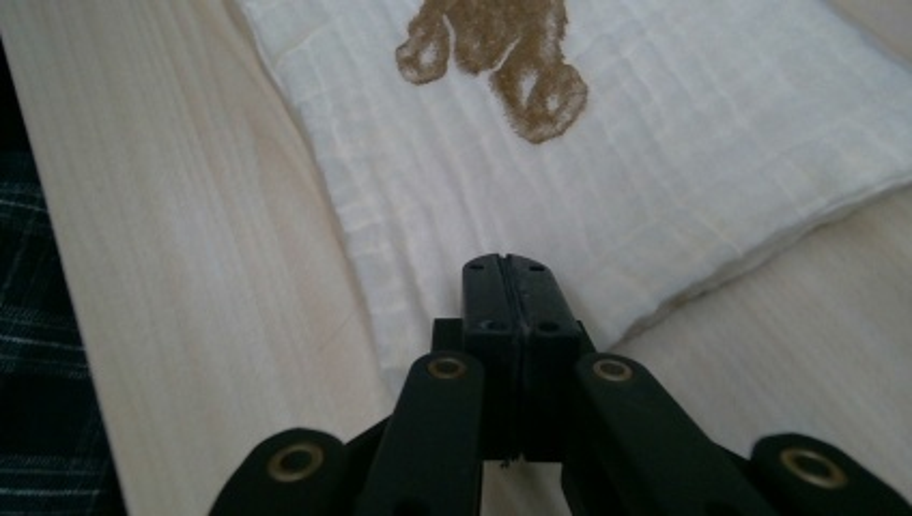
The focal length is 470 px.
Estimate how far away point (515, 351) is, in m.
0.074
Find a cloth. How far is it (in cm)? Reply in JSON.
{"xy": [736, 136], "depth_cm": 12.2}
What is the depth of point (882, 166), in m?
0.115
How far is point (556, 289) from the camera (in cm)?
8.5
